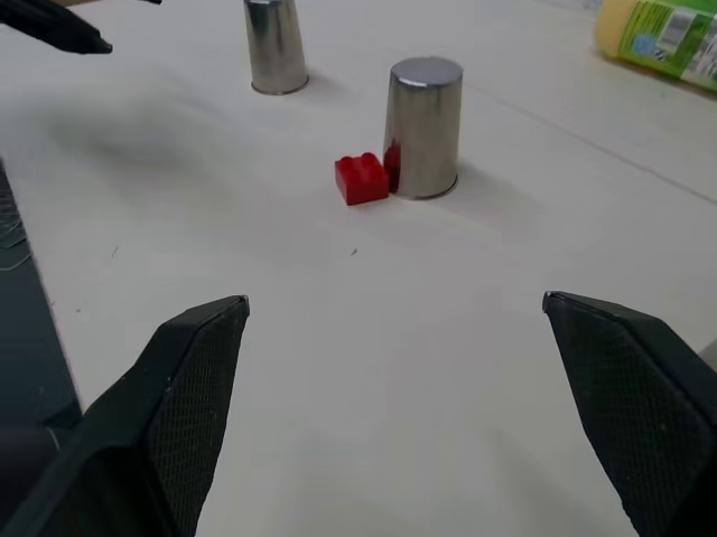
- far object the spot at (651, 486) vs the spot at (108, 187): the spot at (108, 187)
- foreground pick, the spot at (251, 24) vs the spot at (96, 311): the spot at (96, 311)
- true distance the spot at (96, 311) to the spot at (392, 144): 20.9cm
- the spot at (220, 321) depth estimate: 8.5cm
